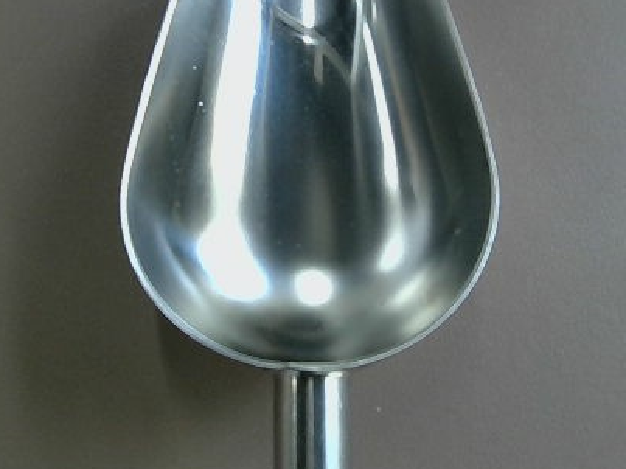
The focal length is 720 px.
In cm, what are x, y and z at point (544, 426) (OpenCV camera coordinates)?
(6.9, 5.7, 21.9)

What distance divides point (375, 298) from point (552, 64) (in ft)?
0.336

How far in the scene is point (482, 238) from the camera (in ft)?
0.629

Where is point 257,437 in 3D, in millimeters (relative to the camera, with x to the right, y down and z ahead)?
(-17, 61, 219)

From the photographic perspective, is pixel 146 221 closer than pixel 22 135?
Yes

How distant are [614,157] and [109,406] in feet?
0.576

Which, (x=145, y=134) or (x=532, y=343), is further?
(x=532, y=343)

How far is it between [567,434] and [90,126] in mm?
176

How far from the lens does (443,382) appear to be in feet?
0.725

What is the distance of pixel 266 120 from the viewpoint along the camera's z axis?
0.689ft

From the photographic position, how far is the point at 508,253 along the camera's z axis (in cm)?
22.6

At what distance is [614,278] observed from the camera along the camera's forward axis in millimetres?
225

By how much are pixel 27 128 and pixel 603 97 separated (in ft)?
0.615

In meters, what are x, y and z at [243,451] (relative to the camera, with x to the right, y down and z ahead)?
(-0.021, 0.065, 0.219)

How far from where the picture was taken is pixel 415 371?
22.1 cm

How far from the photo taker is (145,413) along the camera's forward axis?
0.220 meters

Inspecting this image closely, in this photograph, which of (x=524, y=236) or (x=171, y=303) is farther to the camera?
(x=524, y=236)

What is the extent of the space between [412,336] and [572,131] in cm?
9.4

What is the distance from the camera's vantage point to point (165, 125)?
200 mm

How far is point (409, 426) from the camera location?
8.64 inches

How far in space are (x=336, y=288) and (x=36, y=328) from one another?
0.316ft
